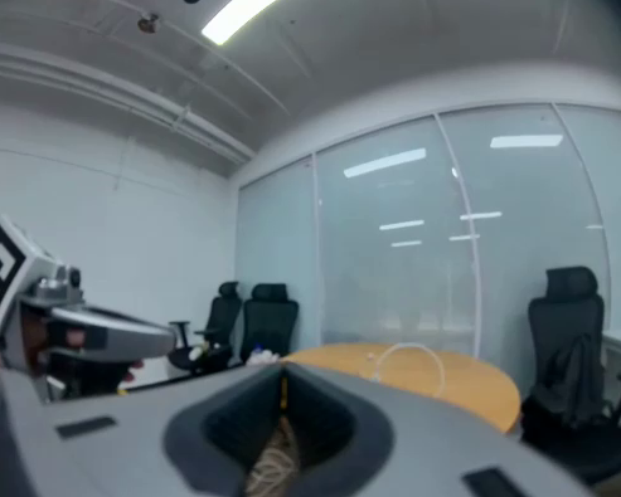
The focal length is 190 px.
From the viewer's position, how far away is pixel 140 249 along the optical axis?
1394mm

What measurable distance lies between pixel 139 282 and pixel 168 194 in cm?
99.7

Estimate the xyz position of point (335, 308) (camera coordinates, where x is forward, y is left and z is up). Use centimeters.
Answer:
(139.6, -19.8, -45.3)

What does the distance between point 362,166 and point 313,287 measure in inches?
41.60

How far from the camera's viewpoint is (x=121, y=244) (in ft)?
4.101

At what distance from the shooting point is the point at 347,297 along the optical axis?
137.0 cm

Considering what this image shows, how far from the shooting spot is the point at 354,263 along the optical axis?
1.392 m

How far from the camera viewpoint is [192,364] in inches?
46.81

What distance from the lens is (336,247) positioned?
1491 millimetres

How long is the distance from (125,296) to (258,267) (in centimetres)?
134.1

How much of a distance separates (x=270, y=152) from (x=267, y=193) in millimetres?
552

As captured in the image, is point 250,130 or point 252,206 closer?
point 252,206

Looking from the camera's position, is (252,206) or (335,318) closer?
(335,318)

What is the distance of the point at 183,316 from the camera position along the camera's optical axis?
1633 millimetres

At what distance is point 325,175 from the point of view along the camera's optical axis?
1664mm

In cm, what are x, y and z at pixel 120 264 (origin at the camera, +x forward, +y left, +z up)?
(121.1, 170.2, -9.7)

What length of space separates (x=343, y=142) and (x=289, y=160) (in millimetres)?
579

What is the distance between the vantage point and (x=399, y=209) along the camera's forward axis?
1.296 metres

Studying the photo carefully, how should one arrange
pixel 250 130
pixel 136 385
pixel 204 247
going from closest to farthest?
1. pixel 136 385
2. pixel 204 247
3. pixel 250 130

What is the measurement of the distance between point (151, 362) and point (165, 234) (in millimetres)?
1337

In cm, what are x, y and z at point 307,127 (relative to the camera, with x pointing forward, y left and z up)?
(190.1, -0.2, 129.4)

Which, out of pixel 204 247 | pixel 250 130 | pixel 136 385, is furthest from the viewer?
pixel 250 130

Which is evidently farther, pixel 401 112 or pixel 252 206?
pixel 252 206
